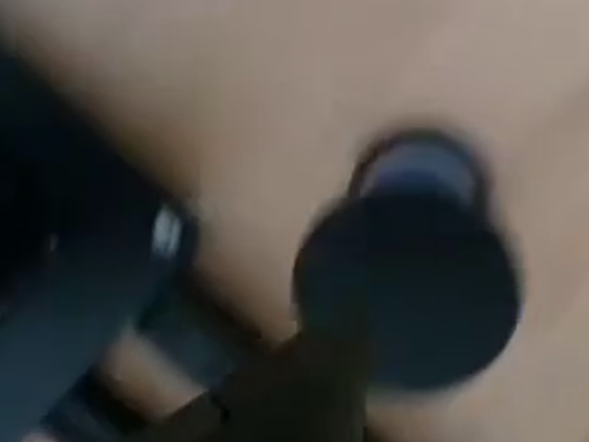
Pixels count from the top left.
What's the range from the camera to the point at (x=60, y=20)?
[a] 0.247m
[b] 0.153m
a
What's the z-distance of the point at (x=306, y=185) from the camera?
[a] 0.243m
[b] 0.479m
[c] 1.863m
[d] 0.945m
a
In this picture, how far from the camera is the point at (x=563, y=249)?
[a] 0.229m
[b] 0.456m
a
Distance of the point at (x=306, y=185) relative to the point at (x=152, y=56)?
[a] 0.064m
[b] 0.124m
a
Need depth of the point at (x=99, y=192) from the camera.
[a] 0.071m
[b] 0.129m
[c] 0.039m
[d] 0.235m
d
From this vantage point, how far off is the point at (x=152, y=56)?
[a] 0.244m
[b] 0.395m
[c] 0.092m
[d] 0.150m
a
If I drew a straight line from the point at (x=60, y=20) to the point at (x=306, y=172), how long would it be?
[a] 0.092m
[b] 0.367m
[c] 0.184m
a
